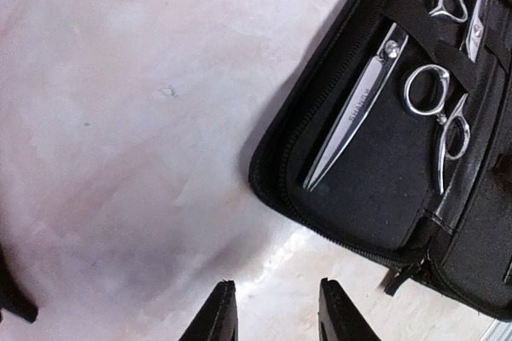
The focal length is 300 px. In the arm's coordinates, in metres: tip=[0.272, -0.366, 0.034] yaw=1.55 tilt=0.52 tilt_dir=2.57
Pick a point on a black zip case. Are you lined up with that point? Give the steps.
Black zip case: at (469, 241)
Where the gripper would land: (257, 262)
Offset right in the image ≈ 0.126 m
Offset up in the image ≈ -0.011 m (measured parallel to the ground, though from here the point appears above the landing spot)
Image right, in the arm's axes = (cos(yaw), sin(yaw)) = (cos(1.55), sin(1.55)) = (0.021, 1.000)
Image up, in the arm's axes = (-sin(yaw), cos(yaw)) = (-1.000, 0.021)
Move = offset right × image right + offset up × image up = 0.126 × (0.021, 1.000) + (-0.011) × (-1.000, 0.021) = (0.014, 0.126) m
Goal = tip + move = (0.272, -0.366) + (0.014, 0.126) = (0.286, -0.240) m
Length of the move = √(0.014² + 0.126²) = 0.127 m
Lined up (within 0.02 m)? 0.127 ≥ 0.02, so no
